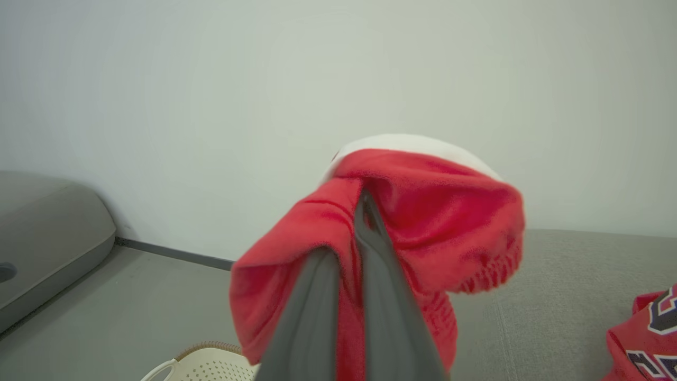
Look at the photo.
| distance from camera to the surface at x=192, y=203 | 77 cm. |
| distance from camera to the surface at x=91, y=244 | 82 cm. |
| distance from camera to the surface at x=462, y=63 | 38 cm. |
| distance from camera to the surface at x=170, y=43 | 54 cm. |
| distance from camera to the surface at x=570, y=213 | 43 cm. |
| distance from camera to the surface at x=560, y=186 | 41 cm. |
